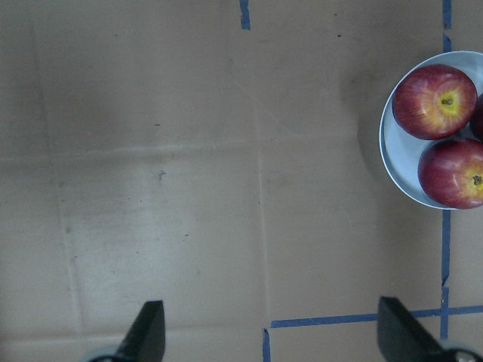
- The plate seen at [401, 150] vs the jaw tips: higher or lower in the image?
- The plate seen at [401, 150] is higher in the image.
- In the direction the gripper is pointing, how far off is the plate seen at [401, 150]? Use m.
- About 0.270 m.
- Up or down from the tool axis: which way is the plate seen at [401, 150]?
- It's up in the gripper's frame.
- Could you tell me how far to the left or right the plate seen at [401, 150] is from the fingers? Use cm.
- That's 17.8 cm right.
